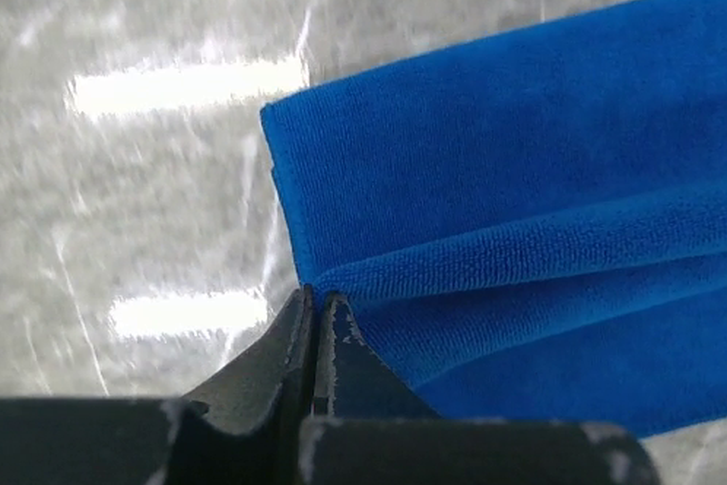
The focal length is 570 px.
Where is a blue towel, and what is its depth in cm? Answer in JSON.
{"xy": [554, 243], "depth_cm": 17.5}
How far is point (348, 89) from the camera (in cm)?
20.4
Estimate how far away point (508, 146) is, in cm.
20.6
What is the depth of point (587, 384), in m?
0.23
